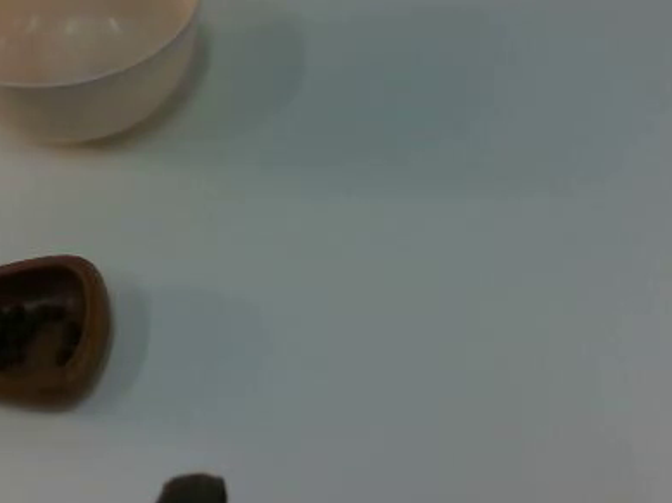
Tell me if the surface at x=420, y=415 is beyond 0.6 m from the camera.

No.

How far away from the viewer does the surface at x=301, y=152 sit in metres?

0.551 m.

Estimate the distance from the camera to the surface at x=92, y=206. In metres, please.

0.528 m.

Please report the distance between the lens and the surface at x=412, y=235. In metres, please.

0.514 m.

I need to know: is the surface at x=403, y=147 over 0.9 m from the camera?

No.

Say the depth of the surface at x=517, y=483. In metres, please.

0.429 m.

